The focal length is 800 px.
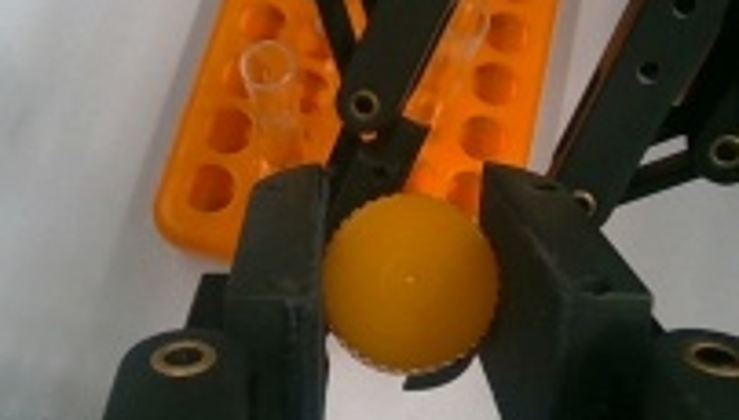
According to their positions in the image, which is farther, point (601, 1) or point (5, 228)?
point (601, 1)

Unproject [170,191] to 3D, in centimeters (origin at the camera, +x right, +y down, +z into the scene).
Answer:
(-7.0, -0.6, 27.4)

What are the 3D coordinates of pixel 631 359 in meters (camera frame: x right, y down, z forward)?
(0.024, 0.014, 0.074)

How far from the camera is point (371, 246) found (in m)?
0.079

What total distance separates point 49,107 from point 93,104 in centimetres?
1.8

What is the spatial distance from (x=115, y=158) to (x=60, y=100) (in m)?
0.036

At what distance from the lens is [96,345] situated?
30.6 cm

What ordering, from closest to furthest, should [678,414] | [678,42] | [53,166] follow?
[678,414], [678,42], [53,166]

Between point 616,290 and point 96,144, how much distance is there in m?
0.291

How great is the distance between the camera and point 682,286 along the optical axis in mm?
334

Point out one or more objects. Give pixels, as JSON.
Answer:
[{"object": "open clear tube", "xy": [268, 85]}]

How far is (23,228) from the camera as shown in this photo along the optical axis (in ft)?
1.035

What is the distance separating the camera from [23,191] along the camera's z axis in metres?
0.319

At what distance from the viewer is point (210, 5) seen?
1.145 feet

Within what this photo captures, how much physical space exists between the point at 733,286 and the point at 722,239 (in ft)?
0.066

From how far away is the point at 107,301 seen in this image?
0.311 m

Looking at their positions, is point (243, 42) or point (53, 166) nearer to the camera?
point (243, 42)

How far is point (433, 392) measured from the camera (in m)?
0.313
